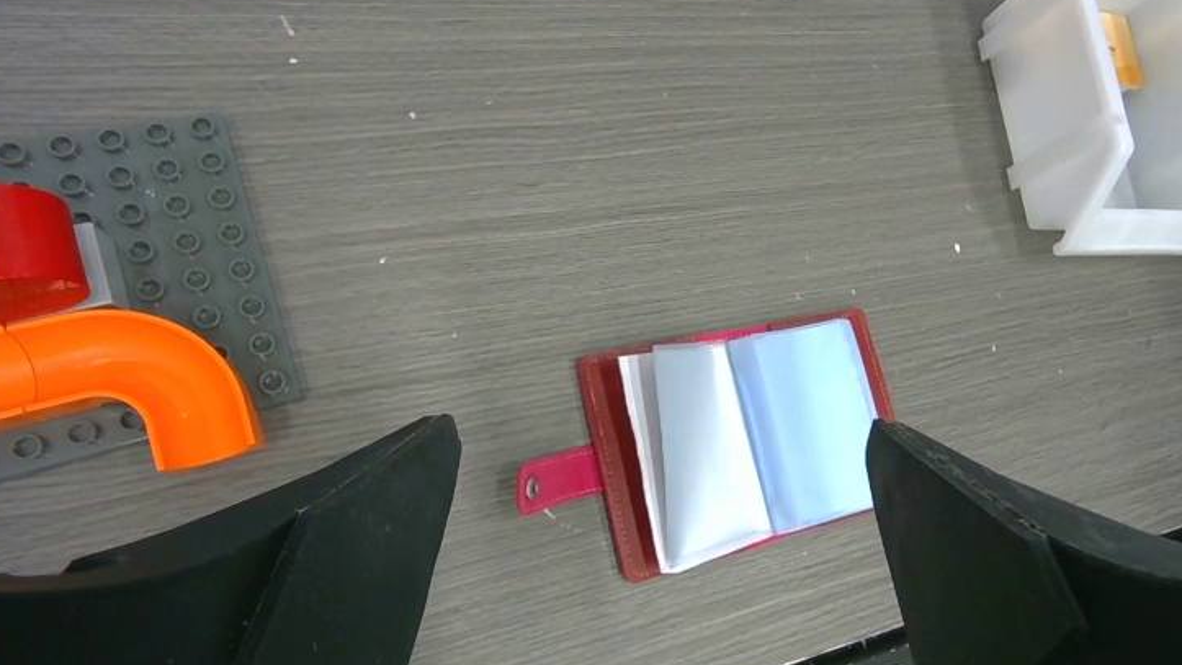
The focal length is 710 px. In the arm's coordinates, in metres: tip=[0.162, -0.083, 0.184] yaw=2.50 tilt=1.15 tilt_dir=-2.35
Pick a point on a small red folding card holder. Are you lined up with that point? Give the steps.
Small red folding card holder: pixel (589, 471)
Where the gripper would land if it went straight down: (542, 479)
Offset right in the picture ≈ 0.021 m
Offset up in the picture ≈ 0.005 m
Picture right, in the arm's axes = (cos(yaw), sin(yaw)) = (cos(2.50), sin(2.50)) = (-0.801, 0.598)
Picture up, in the arm's axes = (-sin(yaw), cos(yaw)) = (-0.598, -0.801)
Move = offset right × picture right + offset up × picture up = 0.021 × (-0.801, 0.598) + 0.005 × (-0.598, -0.801) = (-0.020, 0.009) m
New position = tip + move = (0.162, -0.083) + (-0.020, 0.009) = (0.142, -0.074) m
Length of the move = √((-0.020)² + 0.009²) = 0.022 m
Lined up (within 0.02 m)? 0.022 ≥ 0.02, so no
